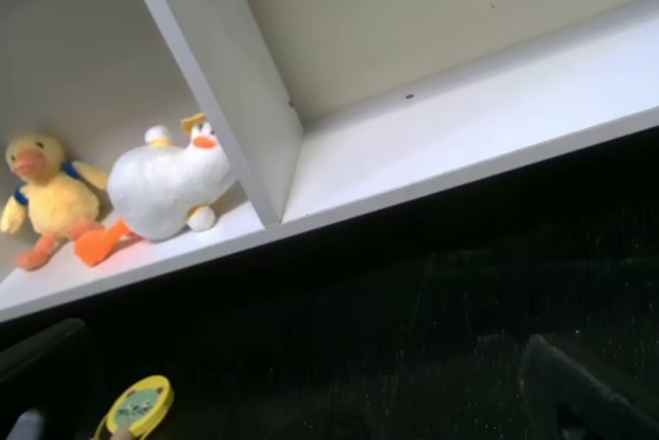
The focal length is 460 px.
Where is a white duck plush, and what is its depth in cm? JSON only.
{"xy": [169, 179], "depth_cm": 35.2}
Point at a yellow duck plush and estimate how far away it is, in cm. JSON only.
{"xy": [54, 195], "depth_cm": 45.6}
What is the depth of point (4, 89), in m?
0.464
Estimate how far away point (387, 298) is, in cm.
35.6
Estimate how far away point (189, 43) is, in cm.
28.2
